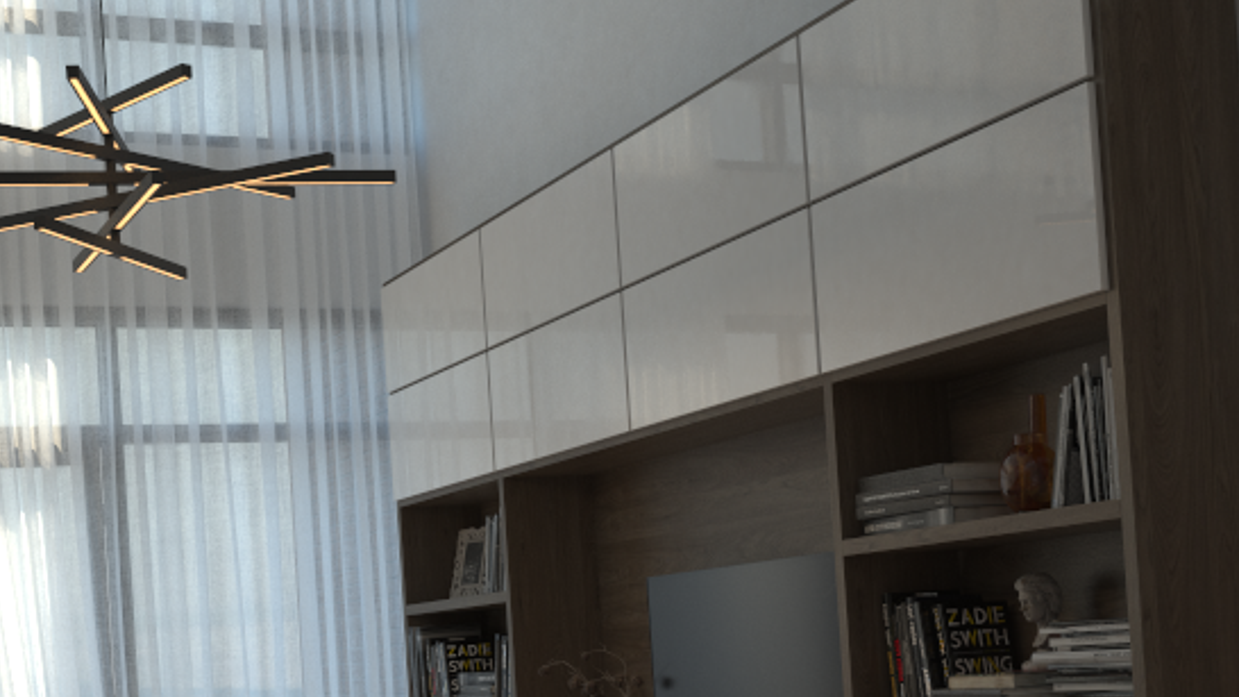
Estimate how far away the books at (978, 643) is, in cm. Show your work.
Endpoints: (946, 599), (946, 687)
Actual span ≈ 19.3 cm
Apparent span = 687 - 599 = 88 px
Focal length ≈ 2010 px
Distance = focal length × actual span / apparent span = 2010 × 19.3 / 88 = 440.8 cm
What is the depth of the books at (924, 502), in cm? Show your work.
Endpoints: (855, 509), (1001, 484)
Actual span ≈ 32.9 cm
Apparent span = √((1001 - 855)² + (509 - 484)²) = 148 px
Distance = focal length × actual span / apparent span = 2010 × 32.9 / 148 = 446.8 cm
